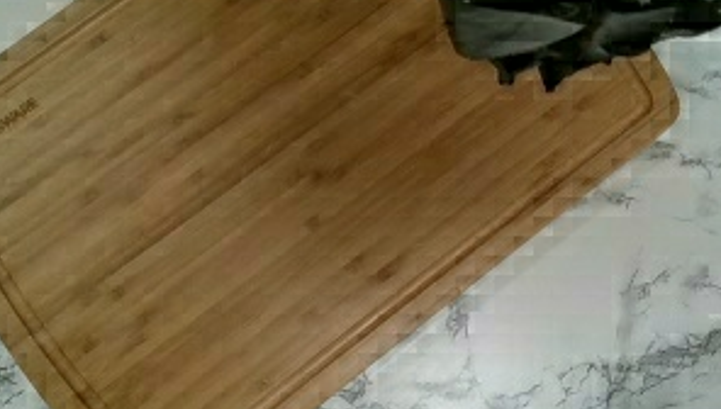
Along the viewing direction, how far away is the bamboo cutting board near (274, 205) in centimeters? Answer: 45.7 cm.
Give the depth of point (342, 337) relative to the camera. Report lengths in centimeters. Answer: 44.1 cm.
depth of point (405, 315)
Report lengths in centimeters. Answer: 44.3 cm.
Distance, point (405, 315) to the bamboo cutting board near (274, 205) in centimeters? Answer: 10.3 cm.
